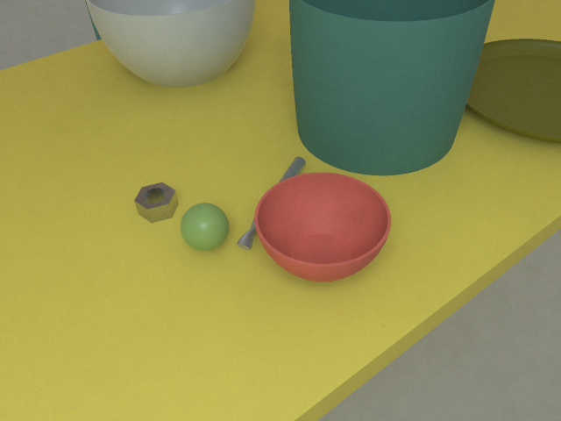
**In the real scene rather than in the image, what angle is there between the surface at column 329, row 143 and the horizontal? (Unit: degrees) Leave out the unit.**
86

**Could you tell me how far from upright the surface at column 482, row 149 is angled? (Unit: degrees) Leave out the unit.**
90

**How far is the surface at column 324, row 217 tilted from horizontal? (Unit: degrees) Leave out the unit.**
51

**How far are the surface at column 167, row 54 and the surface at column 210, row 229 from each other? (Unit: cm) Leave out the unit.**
25

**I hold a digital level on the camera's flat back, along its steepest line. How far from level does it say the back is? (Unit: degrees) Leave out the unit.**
47

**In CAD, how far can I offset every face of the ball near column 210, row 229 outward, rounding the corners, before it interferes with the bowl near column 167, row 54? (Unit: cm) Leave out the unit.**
22

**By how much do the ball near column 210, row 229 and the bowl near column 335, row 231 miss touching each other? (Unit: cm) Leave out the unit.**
3

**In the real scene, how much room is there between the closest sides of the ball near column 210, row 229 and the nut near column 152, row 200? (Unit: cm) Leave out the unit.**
3

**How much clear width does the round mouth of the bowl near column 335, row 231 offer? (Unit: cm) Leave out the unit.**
10

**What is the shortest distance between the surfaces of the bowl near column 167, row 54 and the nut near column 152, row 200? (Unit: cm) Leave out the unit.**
17

